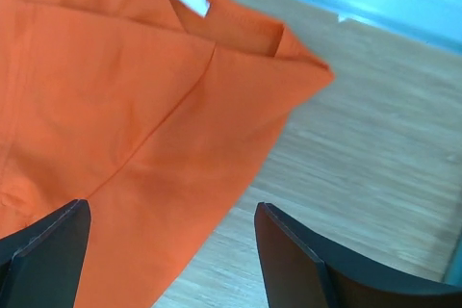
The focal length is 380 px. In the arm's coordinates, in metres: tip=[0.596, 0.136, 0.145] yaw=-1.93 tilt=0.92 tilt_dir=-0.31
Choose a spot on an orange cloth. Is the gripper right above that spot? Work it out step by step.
Orange cloth: at (90, 89)
Going straight down, the gripper lands at: (182, 196)
Error right in the image ≈ -0.067 m
Error up in the image ≈ 0.075 m
Image right, in the arm's axes = (cos(yaw), sin(yaw)) = (cos(-1.93), sin(-1.93)) = (-0.352, -0.936)
Image up, in the arm's axes = (-sin(yaw), cos(yaw)) = (0.936, -0.352)
Move = error right * image right + error up * image up = -0.067 * (-0.352, -0.936) + 0.075 * (0.936, -0.352) = (0.094, 0.036) m
Goal = tip + move = (0.596, 0.136) + (0.094, 0.036) = (0.690, 0.172) m
Length of the move = sqrt(0.094^2 + 0.036^2) = 0.101 m
Lined up (within 0.02 m)? 0.101 >= 0.02, so no
